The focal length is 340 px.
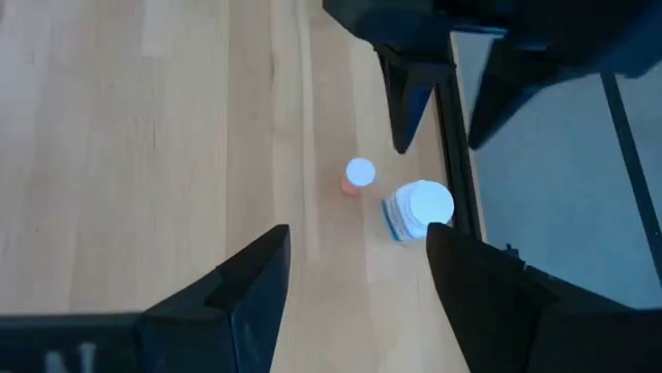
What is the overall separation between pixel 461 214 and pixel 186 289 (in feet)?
1.098

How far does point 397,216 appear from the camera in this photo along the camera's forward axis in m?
0.311

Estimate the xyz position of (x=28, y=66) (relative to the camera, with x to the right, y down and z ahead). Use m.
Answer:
(-0.321, -0.125, 0.353)

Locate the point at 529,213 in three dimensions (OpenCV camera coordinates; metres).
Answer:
(0.746, 0.107, 1.266)

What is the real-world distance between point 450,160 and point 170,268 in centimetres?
31.2

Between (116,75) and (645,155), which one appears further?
(645,155)

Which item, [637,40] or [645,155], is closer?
[637,40]

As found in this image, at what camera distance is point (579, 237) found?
4.166ft

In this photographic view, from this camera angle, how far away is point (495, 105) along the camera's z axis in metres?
0.227

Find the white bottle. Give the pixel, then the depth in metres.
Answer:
[420,207], 0.280 metres

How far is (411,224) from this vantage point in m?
0.292

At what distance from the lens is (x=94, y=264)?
0.317 meters

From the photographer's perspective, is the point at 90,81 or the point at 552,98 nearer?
the point at 90,81

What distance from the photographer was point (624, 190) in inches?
52.88

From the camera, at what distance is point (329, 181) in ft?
1.191

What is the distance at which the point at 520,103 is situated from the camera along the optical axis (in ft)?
0.713

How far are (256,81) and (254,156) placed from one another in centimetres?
8.9

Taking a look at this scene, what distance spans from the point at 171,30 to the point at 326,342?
378 millimetres
